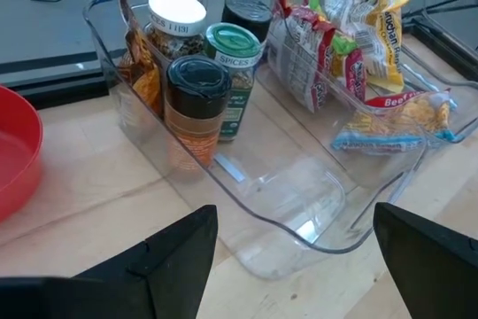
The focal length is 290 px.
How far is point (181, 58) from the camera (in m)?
0.20
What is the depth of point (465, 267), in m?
0.06
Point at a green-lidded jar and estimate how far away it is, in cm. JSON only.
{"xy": [233, 47], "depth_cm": 22.1}
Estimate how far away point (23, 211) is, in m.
0.21
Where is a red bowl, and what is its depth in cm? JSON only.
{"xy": [12, 128], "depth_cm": 23.0}
